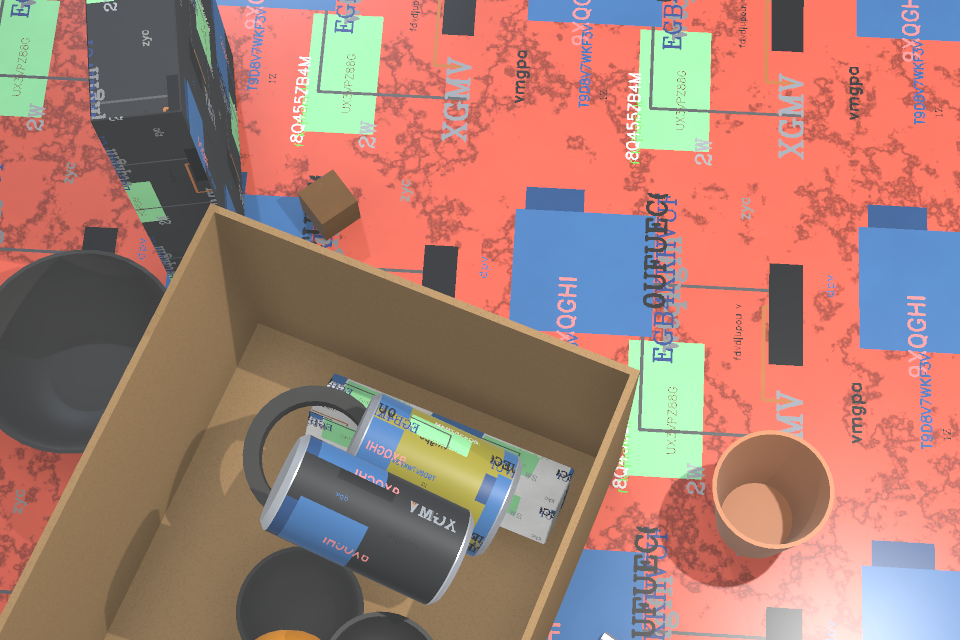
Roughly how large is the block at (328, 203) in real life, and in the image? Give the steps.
Actual size ≈ 4.3 cm
Endpoints: (314, 181), (344, 227)
Size in pixels = √((344 - 314)² + (227 - 181)²) = 55 px
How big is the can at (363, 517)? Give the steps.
Actual size ≈ 12.6 cm
Endpoints: (277, 477), (460, 564)
Size in pixels = √((460 - 277)² + (564 - 477)²) = 203 px
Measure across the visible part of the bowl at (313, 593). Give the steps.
Actual size ≈ 8.7 cm
Endpoints: (239, 593), (361, 593)
Size in pixels = 361 - 239 = 122 px
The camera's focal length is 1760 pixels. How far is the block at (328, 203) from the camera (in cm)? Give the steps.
Distance = focal length · actual size / size in pixels = 1760 · 4.3 / 55 = 137.6 cm
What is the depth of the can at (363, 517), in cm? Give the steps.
Distance = focal length · actual size / size in pixels = 1760 · 12.6 / 203 = 109.2 cm
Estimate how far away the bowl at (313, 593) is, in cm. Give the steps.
Distance = focal length · actual size / size in pixels = 1760 · 8.7 / 122 = 125.5 cm
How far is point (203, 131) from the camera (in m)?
1.174
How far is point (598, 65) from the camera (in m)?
1.421
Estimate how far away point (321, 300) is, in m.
1.227
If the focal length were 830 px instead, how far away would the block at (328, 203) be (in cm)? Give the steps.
Distance = focal length · actual size / size in pixels = 830 · 4.3 / 55 = 64.9 cm
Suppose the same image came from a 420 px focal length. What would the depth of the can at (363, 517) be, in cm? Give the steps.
Distance = focal length · actual size / size in pixels = 420 · 12.6 / 203 = 26.1 cm
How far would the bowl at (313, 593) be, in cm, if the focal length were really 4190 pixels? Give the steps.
Distance = focal length · actual size / size in pixels = 4190 · 8.7 / 122 = 298.8 cm
